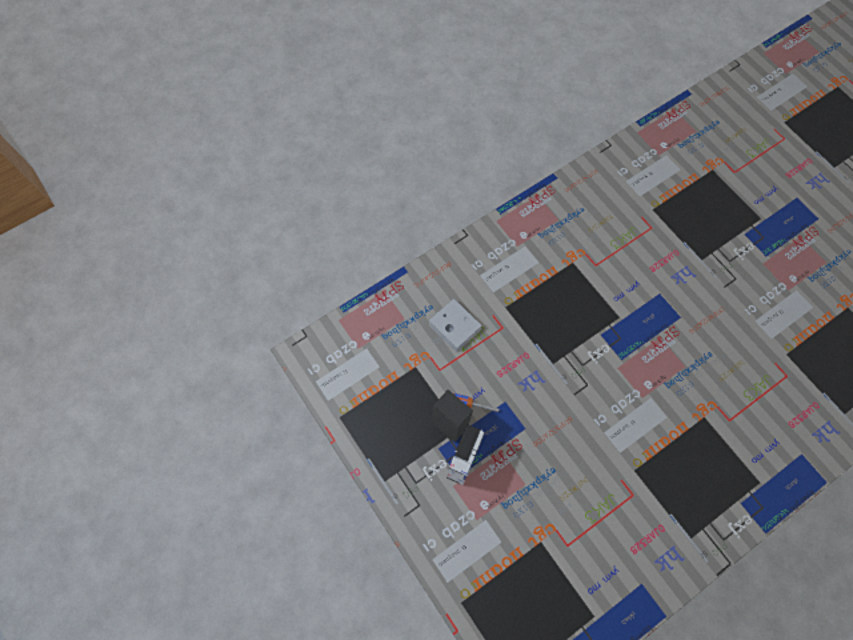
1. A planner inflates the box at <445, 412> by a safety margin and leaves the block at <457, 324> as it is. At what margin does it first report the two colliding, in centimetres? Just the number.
11.0
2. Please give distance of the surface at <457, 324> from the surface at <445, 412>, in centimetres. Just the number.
22.6
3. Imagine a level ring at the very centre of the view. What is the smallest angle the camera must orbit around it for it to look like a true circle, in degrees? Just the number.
21
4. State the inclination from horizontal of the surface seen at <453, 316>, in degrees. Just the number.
1
